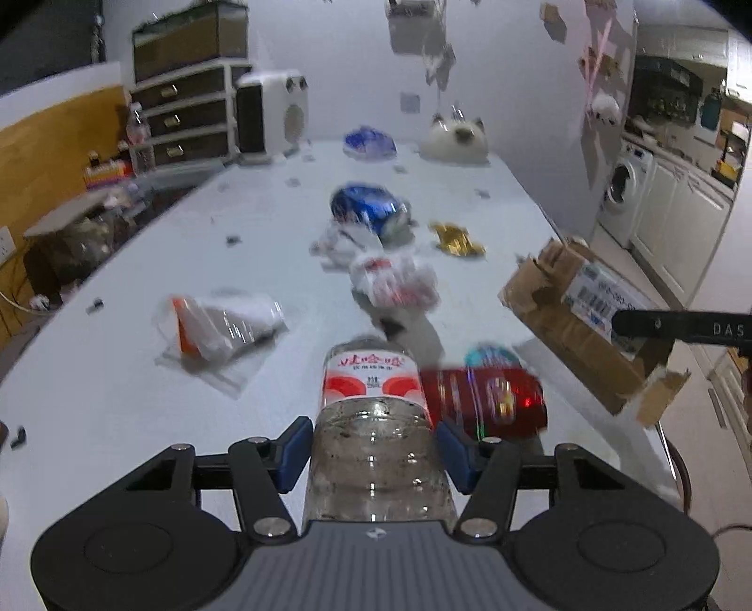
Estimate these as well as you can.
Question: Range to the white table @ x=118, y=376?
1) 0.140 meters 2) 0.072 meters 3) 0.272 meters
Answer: 3

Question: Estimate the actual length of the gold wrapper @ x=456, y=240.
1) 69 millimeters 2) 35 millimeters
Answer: 1

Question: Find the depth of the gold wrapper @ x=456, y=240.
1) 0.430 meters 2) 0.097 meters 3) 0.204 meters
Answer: 1

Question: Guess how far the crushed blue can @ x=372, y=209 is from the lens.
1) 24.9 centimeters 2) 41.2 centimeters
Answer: 2

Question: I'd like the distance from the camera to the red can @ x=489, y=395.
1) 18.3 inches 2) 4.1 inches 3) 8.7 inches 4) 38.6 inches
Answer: 3

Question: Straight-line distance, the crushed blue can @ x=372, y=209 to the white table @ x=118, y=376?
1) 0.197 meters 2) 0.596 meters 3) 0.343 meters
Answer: 3

